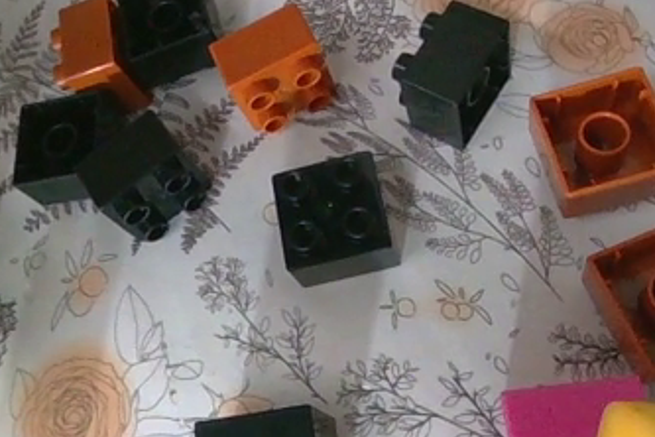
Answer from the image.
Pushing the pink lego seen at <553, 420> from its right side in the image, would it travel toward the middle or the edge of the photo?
the middle
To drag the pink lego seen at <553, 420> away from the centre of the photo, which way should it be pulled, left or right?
right
